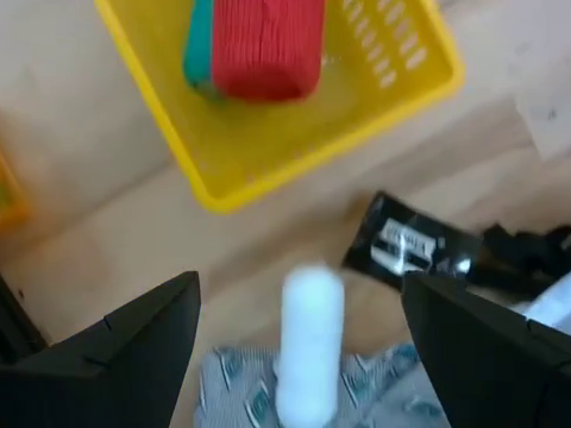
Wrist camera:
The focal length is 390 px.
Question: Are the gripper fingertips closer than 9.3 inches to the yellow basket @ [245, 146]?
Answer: yes

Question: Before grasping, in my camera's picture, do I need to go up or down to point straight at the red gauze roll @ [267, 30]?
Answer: up

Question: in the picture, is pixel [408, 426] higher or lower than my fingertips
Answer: lower

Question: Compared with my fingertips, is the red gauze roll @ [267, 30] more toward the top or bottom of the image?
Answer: top

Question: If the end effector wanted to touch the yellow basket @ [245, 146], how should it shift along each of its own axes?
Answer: 0.9 inches to the left, 0.9 inches up and 4.0 inches forward

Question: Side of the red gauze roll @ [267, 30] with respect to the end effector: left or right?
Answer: left

